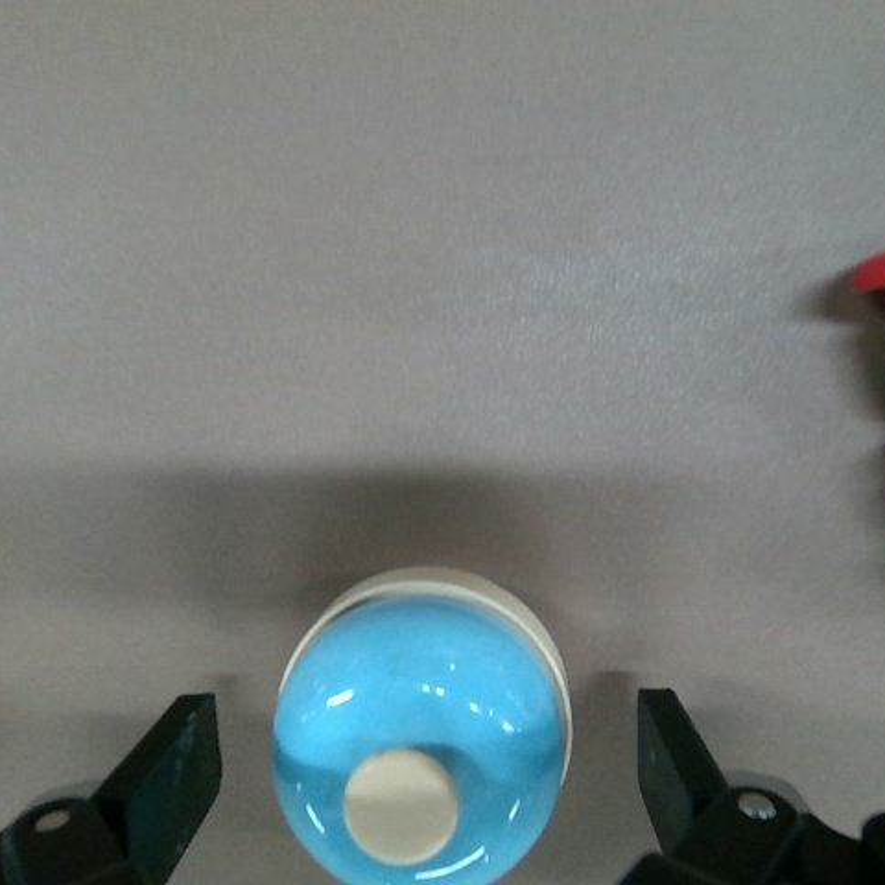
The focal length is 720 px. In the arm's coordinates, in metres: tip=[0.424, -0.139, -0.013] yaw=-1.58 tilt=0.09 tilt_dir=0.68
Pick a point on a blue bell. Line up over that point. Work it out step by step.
Blue bell: at (426, 729)
Spot straight below the gripper: (427, 705)
Error right in the picture ≈ 0.005 m
Error up in the picture ≈ 0.010 m (measured in the arm's xy plane; from this camera angle, the point appears below the landing spot)
Picture right, in the arm's axes = (cos(yaw), sin(yaw)) = (cos(-1.58), sin(-1.58)) = (-0.009, -1.000)
Picture up, in the arm's axes = (-sin(yaw), cos(yaw)) = (1.000, -0.009)
Move = error right × picture right + error up × picture up = 0.005 × (-0.009, -1.000) + 0.010 × (1.000, -0.009) = (0.010, -0.005) m
Goal = tip + move = (0.424, -0.139) + (0.010, -0.005) = (0.434, -0.144) m
Length of the move = √(0.010² + (-0.005)²) = 0.011 m
Lined up before moving (within 0.02 m)? 0.011 < 0.02, so yes
